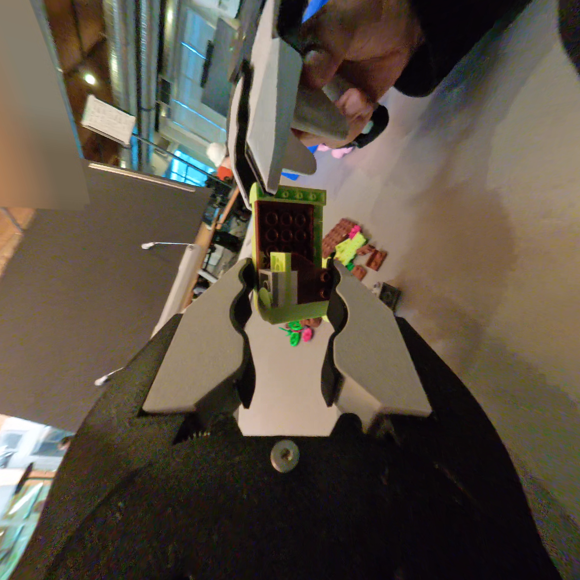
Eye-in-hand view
From the viewpoint of this photo, the point at x=100, y=141 is 4.5 m away.
From the viewpoint of this photo, the point at x=21, y=504 is 3.9 m away.
From the viewpoint of this photo, the point at x=108, y=49 is 3.8 m away.
From the viewpoint of this photo, the point at x=73, y=33 is 3.2 m away.
From the viewpoint of this photo, the point at x=253, y=317 is 0.5 m away.
distance from the point at x=543, y=116 to the point at x=73, y=33 is roughly 5.5 m
Measured in 3D, the distance from the point at x=304, y=270 to the point at x=21, y=504 is 6.6 m.
